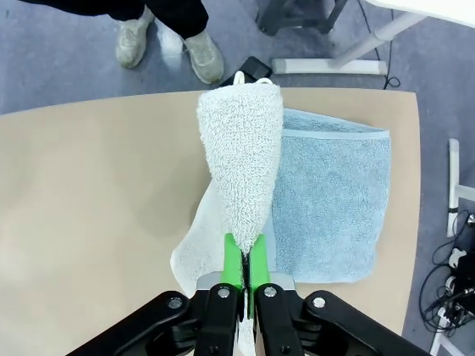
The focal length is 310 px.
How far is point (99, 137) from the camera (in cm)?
33.2
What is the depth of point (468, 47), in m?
1.234
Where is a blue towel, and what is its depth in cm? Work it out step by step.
Pixel: (331, 191)
Edges: (313, 282), (342, 120)
Size in the image = sqrt((342 - 313)**2 + (282 - 120)**2) = 165 px
Physical size ~ 18.8 cm
Depth = focal length * physical size / size in the image = 310 * 18.8 / 165 = 35.3 cm
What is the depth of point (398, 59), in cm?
122.3
